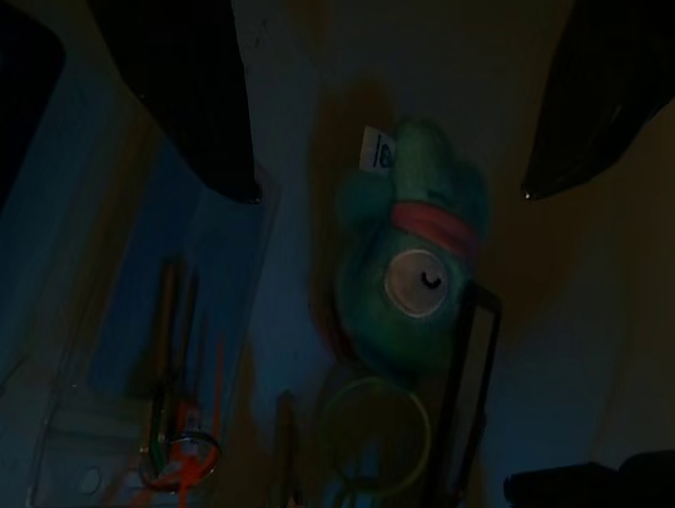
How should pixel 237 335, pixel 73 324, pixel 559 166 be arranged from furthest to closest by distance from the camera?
pixel 237 335, pixel 73 324, pixel 559 166

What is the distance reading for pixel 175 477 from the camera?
139mm

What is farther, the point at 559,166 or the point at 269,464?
the point at 269,464

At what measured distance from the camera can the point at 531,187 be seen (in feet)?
0.329

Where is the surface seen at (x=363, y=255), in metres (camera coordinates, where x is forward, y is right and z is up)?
(0.172, 0.009, 0.000)

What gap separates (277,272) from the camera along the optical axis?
18.1cm

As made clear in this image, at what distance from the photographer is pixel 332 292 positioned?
0.194 metres

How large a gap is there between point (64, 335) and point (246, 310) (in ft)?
0.189

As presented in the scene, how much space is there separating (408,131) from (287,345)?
89 mm

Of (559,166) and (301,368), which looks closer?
(559,166)

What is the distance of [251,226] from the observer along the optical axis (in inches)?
6.90

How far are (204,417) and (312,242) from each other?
74 millimetres

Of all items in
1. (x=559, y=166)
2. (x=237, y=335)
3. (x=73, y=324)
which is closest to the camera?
(x=559, y=166)

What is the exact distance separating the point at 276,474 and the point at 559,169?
0.136 m

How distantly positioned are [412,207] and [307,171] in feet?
0.156

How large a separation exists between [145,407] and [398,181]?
10.7 centimetres

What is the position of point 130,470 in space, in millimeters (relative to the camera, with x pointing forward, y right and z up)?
(133, -55, -58)

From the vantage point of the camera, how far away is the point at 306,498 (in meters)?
0.176

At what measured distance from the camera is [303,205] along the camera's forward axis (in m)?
0.192

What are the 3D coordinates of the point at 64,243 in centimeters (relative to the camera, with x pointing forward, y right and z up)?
(13.0, -7.1, 0.3)

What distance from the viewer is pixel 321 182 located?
198mm

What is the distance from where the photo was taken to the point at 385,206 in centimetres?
17.2
